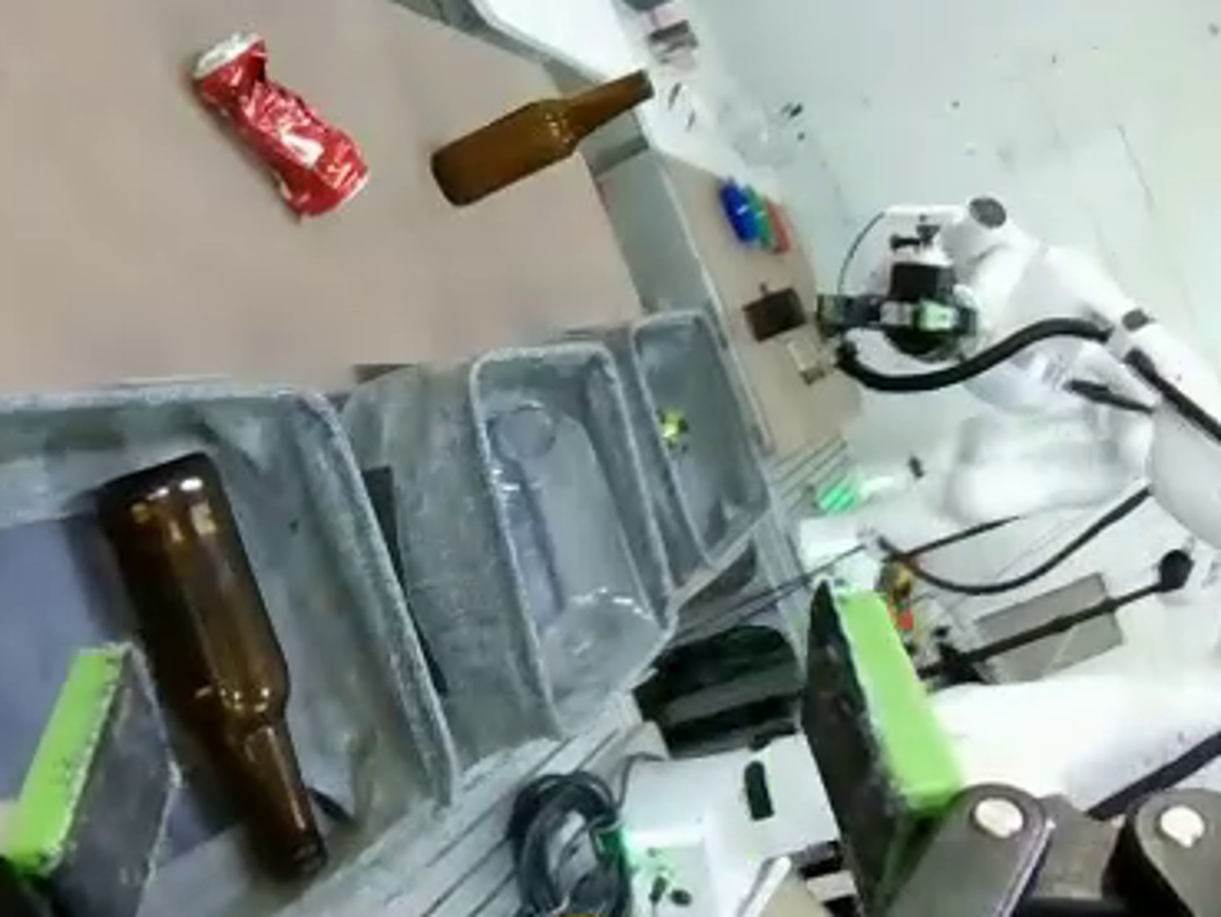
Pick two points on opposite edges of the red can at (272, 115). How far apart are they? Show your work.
Real span ≈ 12.6 cm
Endpoints: (216, 47), (342, 201)
Span in pixels = sqrt((342 - 216)^2 + (201 - 47)^2) = 199 px
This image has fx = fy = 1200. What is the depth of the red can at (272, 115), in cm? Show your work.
Distance = focal length * real span / span in pixels = 1200 * 12.6 / 199 = 76.0 cm
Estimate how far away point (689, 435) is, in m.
1.224
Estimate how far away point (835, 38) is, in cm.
366.1
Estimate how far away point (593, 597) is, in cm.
87.6
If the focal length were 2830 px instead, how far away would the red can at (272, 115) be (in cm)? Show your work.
Distance = focal length * real span / span in pixels = 2830 * 12.6 / 199 = 179.2 cm
